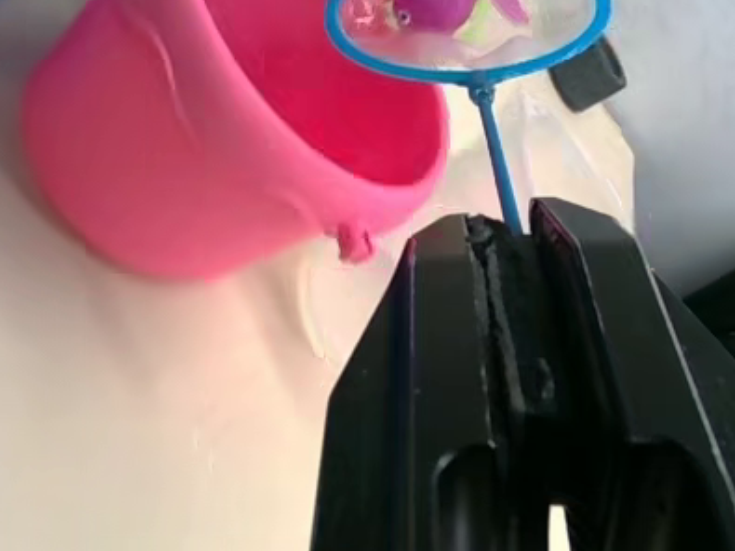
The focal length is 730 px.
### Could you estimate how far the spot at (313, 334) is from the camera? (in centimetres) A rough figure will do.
That's 29 centimetres.

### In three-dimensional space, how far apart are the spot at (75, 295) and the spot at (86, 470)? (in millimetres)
They're about 52 millimetres apart.

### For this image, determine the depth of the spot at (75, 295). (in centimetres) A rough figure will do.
Depth: 23 centimetres.

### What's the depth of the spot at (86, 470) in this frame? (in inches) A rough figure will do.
It's about 8 inches away.

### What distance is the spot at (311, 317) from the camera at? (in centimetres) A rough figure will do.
29 centimetres.

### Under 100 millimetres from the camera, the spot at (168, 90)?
No.

